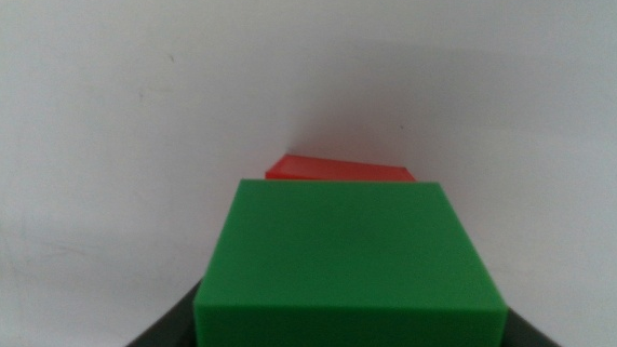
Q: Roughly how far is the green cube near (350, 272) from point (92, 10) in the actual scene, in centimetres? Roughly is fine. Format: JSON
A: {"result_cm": 16}
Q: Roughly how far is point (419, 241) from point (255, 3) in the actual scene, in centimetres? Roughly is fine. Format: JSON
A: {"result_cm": 13}
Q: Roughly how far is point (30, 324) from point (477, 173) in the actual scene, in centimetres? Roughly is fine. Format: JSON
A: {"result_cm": 20}
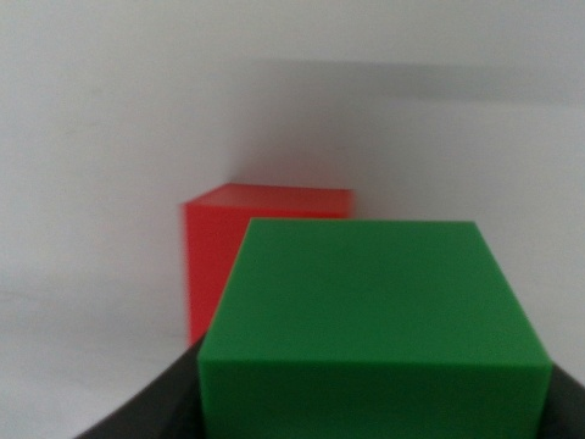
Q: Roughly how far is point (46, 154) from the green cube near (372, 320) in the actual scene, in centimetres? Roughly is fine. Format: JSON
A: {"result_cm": 17}
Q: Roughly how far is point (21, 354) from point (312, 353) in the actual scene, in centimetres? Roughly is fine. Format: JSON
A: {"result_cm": 20}
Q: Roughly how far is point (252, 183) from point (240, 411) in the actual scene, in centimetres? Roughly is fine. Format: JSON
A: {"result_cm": 14}
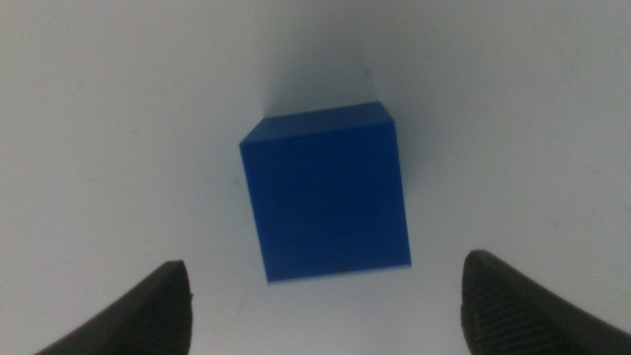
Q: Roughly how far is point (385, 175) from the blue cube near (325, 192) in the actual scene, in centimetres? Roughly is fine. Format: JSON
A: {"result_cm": 2}
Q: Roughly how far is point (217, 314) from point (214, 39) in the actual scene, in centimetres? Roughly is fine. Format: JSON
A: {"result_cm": 13}
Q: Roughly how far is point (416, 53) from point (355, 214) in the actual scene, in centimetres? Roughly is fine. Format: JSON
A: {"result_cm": 8}
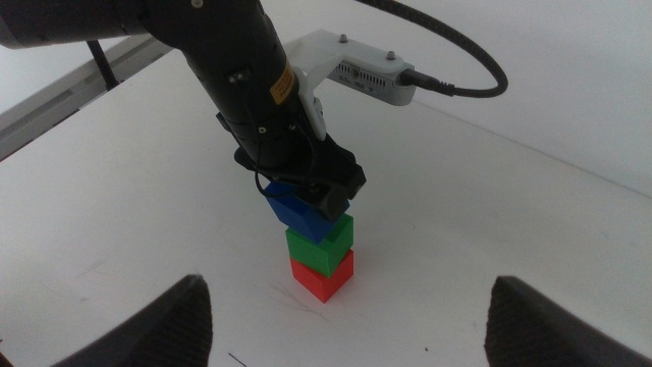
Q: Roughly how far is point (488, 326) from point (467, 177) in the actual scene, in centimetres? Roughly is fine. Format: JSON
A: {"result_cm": 53}
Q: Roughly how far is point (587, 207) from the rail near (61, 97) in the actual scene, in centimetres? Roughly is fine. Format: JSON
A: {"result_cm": 84}
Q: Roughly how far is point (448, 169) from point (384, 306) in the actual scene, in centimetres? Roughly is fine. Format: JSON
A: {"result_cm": 23}
